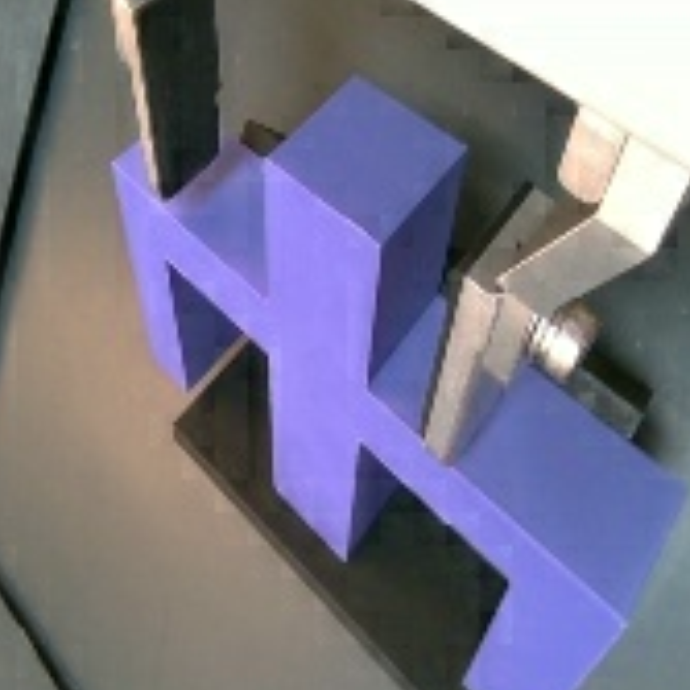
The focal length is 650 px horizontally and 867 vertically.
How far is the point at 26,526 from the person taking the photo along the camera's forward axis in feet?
1.04

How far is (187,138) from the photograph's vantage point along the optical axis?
0.17 meters

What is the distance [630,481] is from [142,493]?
0.671 feet

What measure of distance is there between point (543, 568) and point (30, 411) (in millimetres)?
267

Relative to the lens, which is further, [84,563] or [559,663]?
[84,563]

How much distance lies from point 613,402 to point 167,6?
4.64 inches

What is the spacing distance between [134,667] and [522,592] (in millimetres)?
207

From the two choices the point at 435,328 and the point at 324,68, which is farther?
the point at 324,68

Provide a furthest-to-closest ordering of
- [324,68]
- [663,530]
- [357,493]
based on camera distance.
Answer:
[324,68] → [357,493] → [663,530]

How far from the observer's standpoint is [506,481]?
13.9 cm

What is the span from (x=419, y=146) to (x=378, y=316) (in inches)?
1.09

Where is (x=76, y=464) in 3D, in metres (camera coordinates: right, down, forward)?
(-0.130, 0.043, 0.297)

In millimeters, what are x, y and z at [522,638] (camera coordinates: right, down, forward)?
(41, 51, 152)

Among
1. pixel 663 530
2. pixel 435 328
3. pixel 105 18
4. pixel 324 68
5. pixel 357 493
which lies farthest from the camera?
pixel 105 18

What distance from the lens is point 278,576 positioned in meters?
0.25

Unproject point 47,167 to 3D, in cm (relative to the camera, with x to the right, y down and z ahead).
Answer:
(-14.2, -6.4, 30.0)

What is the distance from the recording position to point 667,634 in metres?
0.19

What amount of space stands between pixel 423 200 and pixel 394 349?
31 mm

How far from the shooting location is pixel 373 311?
134 millimetres

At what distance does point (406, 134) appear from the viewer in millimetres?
141

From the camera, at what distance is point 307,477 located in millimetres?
190

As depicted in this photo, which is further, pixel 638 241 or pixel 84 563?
pixel 84 563

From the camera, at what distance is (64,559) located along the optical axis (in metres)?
0.30
